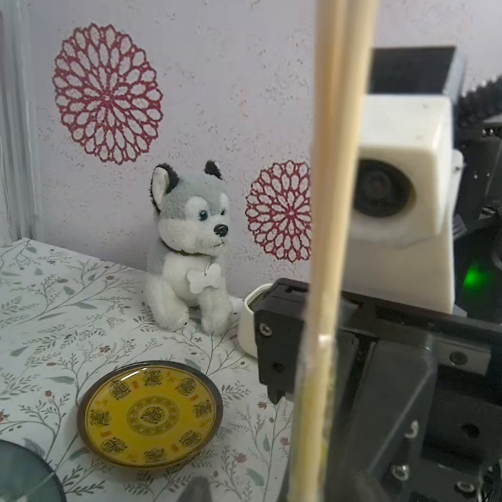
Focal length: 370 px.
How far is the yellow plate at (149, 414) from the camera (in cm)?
39.1
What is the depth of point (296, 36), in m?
0.567
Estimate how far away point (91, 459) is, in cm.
36.7
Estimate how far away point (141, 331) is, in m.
0.564
